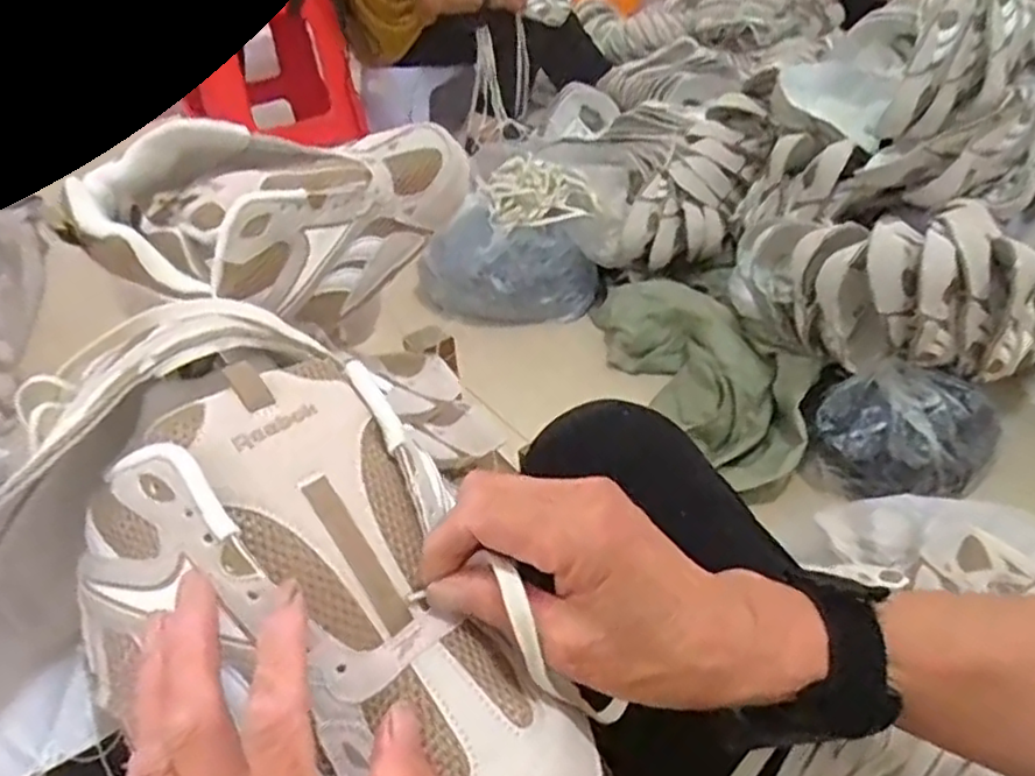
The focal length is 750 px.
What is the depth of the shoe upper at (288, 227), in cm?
46.8
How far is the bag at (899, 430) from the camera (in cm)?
105.3
